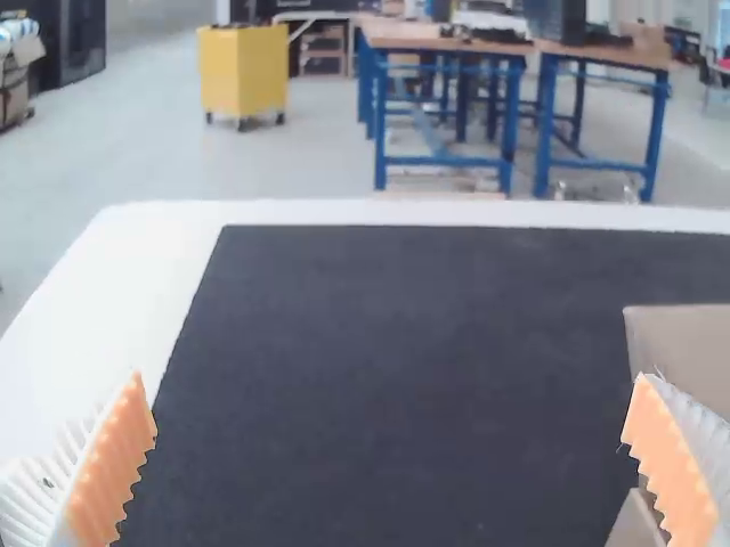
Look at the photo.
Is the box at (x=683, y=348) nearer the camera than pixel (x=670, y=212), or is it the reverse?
box at (x=683, y=348)
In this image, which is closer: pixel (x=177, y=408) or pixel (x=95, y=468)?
pixel (x=95, y=468)
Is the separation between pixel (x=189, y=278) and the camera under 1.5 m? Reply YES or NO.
YES
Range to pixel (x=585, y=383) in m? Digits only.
0.615
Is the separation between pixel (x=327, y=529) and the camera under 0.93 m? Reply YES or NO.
YES
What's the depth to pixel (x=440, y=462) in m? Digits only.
0.510
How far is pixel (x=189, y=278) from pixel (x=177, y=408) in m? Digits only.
0.270
